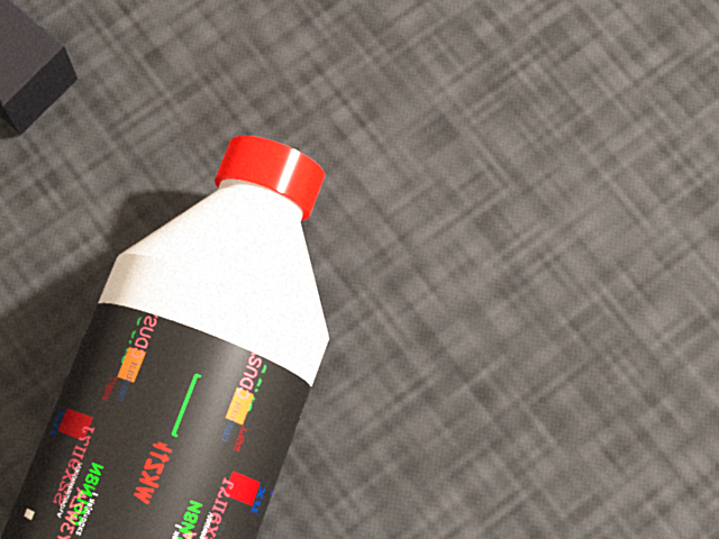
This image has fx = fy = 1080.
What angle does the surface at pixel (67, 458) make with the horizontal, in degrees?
37°
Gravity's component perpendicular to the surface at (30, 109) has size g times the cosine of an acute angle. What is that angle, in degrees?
90°
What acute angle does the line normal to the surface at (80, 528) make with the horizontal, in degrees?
74°
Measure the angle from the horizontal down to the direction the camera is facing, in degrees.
76°
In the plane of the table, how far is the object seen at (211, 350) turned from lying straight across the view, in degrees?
71°
